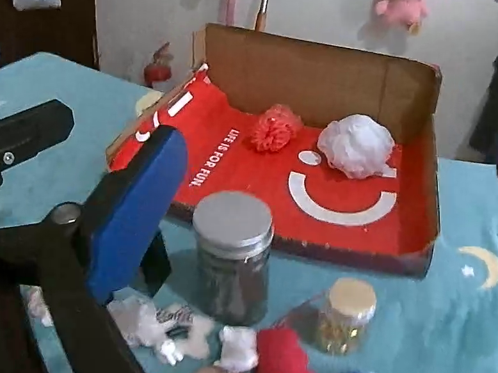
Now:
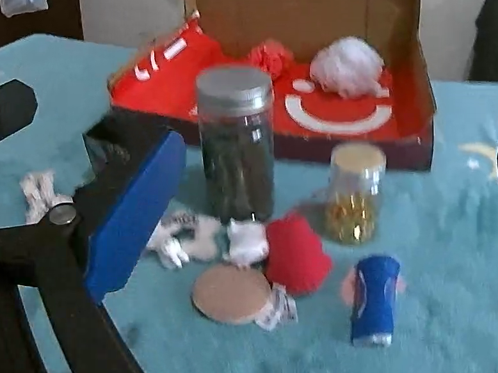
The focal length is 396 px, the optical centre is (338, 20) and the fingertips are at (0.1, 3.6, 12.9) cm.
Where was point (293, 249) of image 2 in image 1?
[280, 364]
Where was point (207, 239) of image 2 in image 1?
[200, 339]
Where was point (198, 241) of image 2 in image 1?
[192, 341]
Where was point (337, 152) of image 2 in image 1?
[333, 287]
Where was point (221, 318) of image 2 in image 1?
out of view
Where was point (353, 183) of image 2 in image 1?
[345, 320]
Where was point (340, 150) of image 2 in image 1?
[336, 283]
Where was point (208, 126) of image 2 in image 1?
[208, 256]
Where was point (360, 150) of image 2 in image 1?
[356, 283]
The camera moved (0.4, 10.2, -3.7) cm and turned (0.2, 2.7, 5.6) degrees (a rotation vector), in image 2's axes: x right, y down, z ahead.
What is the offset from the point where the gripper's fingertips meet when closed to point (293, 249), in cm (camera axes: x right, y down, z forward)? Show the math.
Same point in image 1: (280, 364)
Lens distortion: too large to triangulate
Depth by eye ~ 24.1 cm
Right of the camera ~ -3.2 cm
Down from the camera ~ 16.0 cm
Offset = (right, down, depth) - fingertips = (-3.2, 16.0, 24.1) - (0.1, 3.6, 12.9) = (-3.3, 12.4, 11.2) cm
Would the fingertips close on that exact spot? no
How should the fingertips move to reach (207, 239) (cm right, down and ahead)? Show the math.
Same point in image 1: (200, 339)
Lens distortion: too large to triangulate
Depth by eye ~ 25.8 cm
Right of the camera ~ -10.1 cm
Down from the camera ~ 16.8 cm
Offset = (right, down, depth) - fingertips = (-10.1, 16.8, 25.8) - (0.1, 3.6, 12.9) = (-10.2, 13.2, 12.9) cm
Would the fingertips close on that exact spot? no
